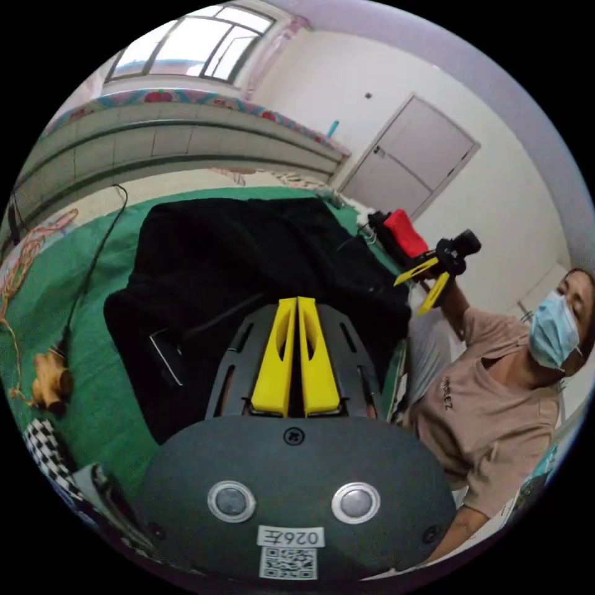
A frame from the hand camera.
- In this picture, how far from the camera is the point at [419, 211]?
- about 81.5 inches
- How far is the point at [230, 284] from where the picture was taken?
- about 11.7 inches
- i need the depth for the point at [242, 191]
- about 21.7 inches
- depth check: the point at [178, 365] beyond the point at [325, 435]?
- yep
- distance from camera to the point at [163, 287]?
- about 8.4 inches
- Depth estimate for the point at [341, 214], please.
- about 37.0 inches
